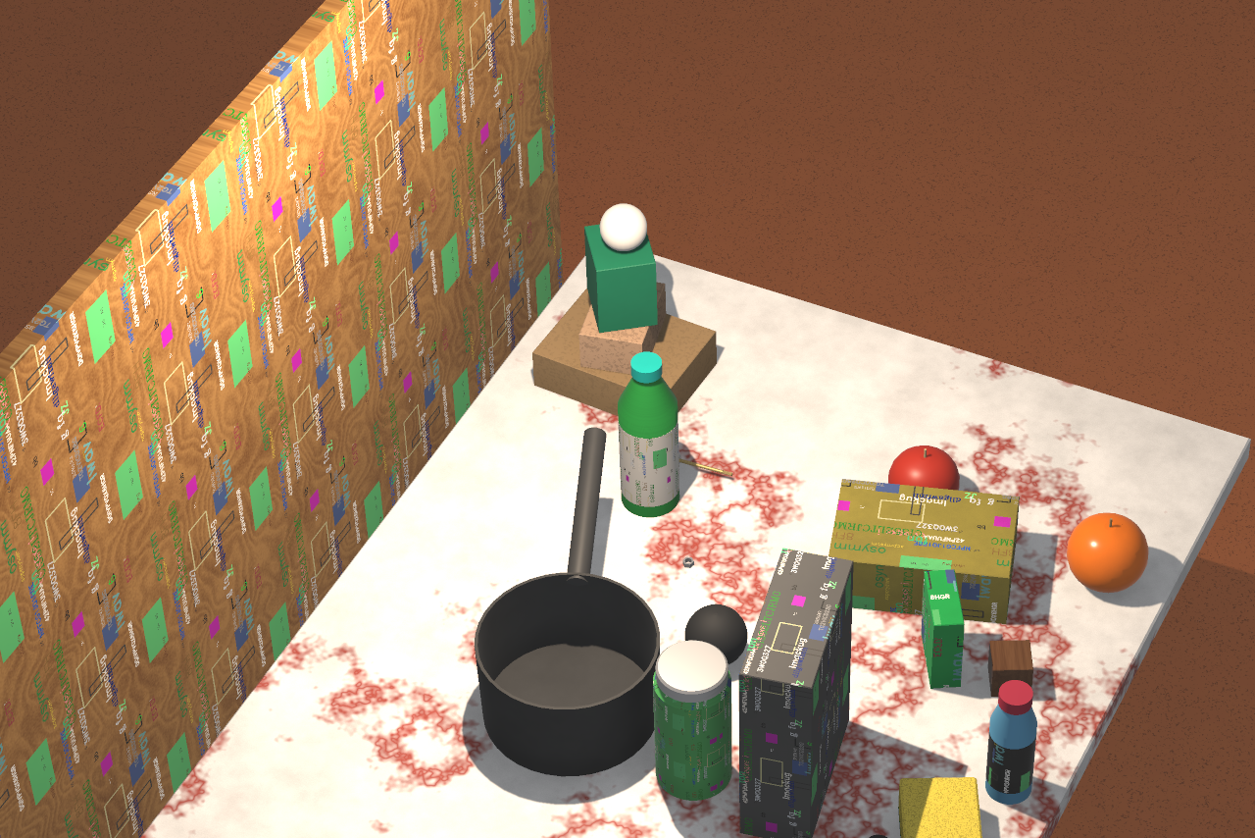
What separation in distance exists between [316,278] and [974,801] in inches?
30.65

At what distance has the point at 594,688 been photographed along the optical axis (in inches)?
124.90

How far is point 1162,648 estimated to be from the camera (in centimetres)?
427.5

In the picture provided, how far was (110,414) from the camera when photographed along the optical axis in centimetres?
288.9

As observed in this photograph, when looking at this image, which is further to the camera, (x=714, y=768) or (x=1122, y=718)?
(x=1122, y=718)

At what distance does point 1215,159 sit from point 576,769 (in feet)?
7.205

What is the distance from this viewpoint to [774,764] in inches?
116.87

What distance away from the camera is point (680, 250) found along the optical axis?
485.1 centimetres

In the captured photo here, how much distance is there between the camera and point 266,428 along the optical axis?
317.0 centimetres

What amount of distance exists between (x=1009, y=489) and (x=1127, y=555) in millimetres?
188

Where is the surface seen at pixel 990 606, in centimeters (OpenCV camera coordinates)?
(34.4, 17.8, 320.9)

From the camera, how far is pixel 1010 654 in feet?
10.315

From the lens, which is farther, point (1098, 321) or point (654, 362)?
point (1098, 321)

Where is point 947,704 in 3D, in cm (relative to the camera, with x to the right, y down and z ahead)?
(29.8, 26.5, 315.2)

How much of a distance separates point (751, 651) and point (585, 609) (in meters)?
0.303

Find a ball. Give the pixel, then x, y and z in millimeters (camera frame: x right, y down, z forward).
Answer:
[719, 630], at (85, 197, 3153)

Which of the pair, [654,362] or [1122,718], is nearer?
[654,362]

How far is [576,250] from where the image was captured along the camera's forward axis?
485.7 cm

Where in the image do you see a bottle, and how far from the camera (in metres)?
(648, 440), 3.264 metres
